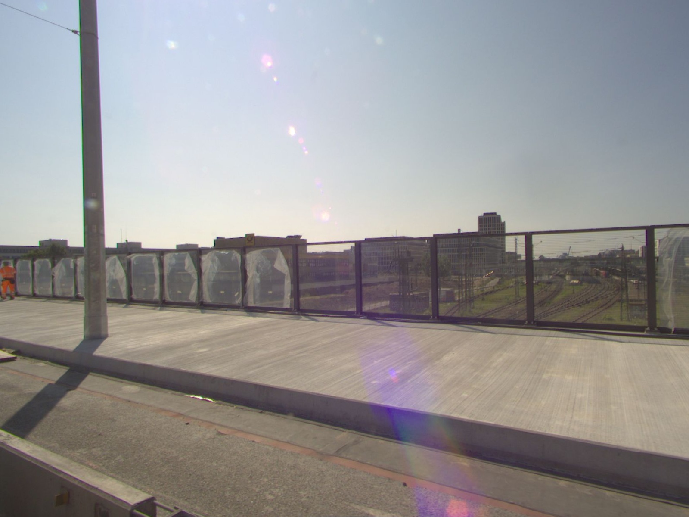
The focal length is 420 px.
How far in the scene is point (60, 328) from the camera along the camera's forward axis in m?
9.93

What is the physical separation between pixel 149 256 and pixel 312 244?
7576mm

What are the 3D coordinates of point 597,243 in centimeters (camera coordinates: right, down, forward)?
(471, -27, 780)

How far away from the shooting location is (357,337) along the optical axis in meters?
7.72

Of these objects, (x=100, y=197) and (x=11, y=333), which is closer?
(x=100, y=197)

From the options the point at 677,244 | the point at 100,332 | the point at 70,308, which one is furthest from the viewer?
the point at 70,308

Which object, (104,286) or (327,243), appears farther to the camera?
(327,243)

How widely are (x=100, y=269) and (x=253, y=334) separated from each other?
3.34 metres

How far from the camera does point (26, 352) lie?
8.50m

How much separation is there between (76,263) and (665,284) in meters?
20.2

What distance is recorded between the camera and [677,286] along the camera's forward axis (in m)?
7.12

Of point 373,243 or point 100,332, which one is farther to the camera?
point 373,243

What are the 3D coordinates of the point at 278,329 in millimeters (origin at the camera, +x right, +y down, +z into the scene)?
(-1381, 1425, 8855)

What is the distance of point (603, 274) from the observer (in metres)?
7.71

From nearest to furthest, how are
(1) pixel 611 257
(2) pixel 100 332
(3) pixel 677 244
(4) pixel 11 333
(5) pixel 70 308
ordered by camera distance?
(3) pixel 677 244 < (1) pixel 611 257 < (2) pixel 100 332 < (4) pixel 11 333 < (5) pixel 70 308

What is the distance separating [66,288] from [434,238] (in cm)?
1952

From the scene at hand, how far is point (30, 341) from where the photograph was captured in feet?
27.7

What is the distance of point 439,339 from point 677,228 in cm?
443

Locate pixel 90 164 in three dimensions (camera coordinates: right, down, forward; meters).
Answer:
(-5.08, -1.80, 8.59)

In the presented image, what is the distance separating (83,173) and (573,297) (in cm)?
990

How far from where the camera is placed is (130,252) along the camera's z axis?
52.5 feet

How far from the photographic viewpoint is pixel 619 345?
643 cm

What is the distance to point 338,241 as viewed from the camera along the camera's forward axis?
428 inches
